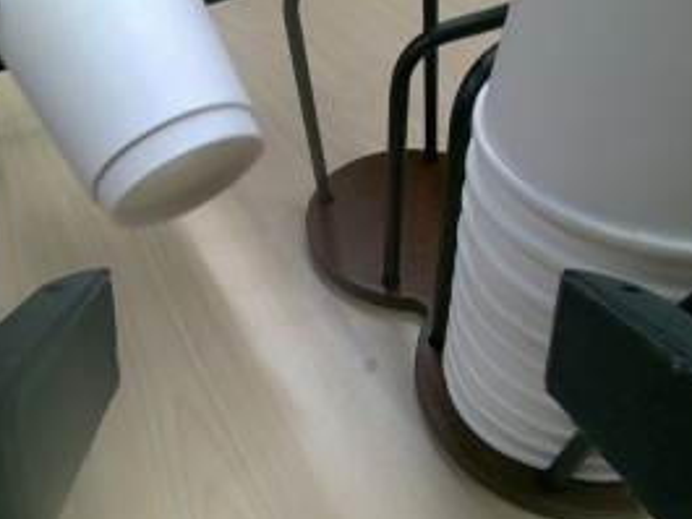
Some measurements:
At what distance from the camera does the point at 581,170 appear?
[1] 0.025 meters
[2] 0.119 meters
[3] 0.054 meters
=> [2] 0.119 meters
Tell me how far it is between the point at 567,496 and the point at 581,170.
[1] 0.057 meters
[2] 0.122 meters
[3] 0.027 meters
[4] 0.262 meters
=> [2] 0.122 meters
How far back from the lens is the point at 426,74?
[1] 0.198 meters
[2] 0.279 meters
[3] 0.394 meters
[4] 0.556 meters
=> [2] 0.279 meters
